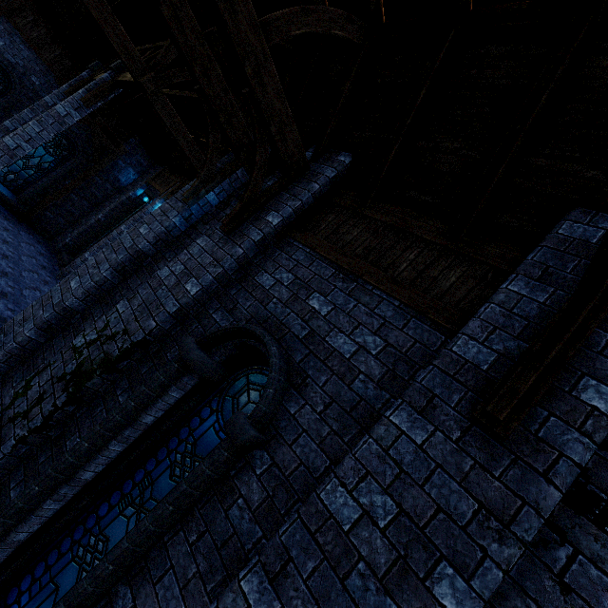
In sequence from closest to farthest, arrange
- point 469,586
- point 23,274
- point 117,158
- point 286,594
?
point 469,586 → point 286,594 → point 23,274 → point 117,158

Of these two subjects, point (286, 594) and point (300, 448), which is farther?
point (300, 448)

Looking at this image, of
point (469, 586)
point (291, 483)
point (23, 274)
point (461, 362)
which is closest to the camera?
point (469, 586)

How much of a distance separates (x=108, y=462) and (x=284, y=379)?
2290 millimetres

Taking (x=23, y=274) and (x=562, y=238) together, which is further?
(x=23, y=274)

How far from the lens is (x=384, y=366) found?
284cm

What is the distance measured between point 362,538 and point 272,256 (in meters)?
3.33

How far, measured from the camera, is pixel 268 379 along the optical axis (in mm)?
2871

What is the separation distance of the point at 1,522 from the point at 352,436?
11.9ft

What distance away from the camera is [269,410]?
282 centimetres

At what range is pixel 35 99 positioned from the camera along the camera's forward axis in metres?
13.5

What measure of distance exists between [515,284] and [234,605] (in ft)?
10.3

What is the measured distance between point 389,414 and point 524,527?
0.94m

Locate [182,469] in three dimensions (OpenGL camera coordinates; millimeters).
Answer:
(-1365, -1868, -3426)

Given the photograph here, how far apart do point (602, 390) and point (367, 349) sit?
1.67 metres

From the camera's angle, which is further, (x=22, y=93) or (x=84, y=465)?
(x=22, y=93)

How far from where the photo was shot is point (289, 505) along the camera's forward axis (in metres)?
2.45

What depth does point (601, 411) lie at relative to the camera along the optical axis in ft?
6.22

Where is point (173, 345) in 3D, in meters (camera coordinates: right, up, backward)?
(-1.71, -0.54, -3.99)

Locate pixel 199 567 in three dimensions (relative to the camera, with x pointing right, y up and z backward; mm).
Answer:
(-836, -2099, -2420)

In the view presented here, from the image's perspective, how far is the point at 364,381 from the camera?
2.83 metres

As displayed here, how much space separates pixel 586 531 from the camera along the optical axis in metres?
1.83

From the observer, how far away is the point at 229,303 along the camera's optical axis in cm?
408
